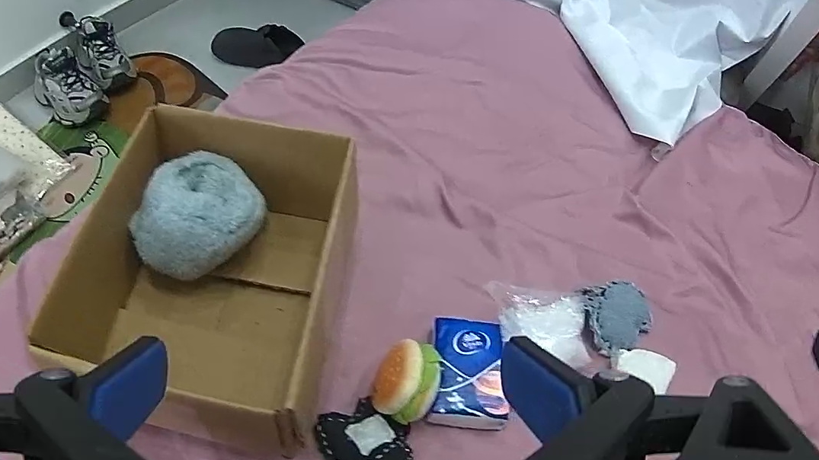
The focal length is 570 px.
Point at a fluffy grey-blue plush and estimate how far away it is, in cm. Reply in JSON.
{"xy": [196, 226], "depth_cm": 35.8}
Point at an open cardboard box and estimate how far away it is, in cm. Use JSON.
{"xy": [321, 287], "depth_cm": 30.5}
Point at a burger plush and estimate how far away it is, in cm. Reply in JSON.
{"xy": [406, 378], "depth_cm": 31.9}
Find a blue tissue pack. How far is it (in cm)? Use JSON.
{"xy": [469, 371], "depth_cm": 34.7}
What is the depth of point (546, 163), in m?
0.498
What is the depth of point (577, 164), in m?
0.500
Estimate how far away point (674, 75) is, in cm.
60.9
